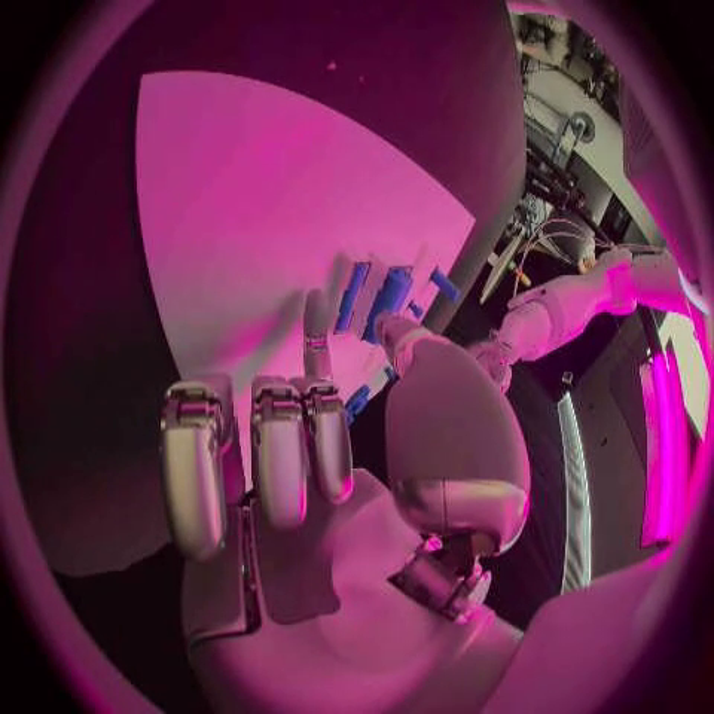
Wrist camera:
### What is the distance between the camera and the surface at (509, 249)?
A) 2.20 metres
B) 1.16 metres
B

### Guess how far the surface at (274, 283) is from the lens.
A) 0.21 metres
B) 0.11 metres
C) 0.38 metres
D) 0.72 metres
B

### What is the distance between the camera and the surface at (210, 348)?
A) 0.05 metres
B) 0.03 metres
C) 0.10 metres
C

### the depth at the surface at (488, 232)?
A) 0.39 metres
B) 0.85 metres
A

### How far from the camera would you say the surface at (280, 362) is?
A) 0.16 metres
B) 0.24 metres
A

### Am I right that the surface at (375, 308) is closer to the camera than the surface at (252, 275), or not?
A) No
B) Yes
A

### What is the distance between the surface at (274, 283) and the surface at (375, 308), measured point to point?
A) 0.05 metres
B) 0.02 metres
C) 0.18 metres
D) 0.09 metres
D

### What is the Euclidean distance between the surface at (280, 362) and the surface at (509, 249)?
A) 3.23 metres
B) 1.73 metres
B

